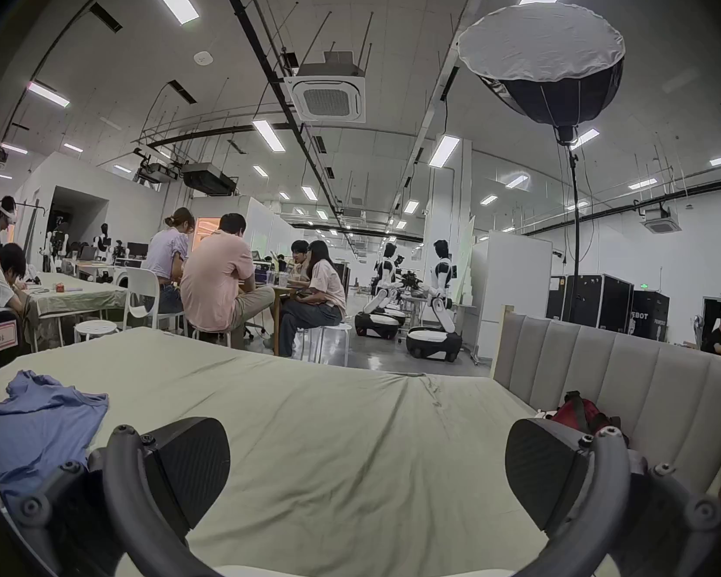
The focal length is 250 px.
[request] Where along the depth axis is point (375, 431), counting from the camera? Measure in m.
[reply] 0.597 meters or so.
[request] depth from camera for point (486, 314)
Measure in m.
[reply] Around 2.912 meters.
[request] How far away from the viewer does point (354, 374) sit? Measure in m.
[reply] 1.015 meters or so.
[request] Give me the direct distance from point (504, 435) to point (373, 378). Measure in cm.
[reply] Somewhere around 57.0 centimeters.
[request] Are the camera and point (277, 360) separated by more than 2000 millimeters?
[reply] No.
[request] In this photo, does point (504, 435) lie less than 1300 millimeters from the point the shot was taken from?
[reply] Yes.
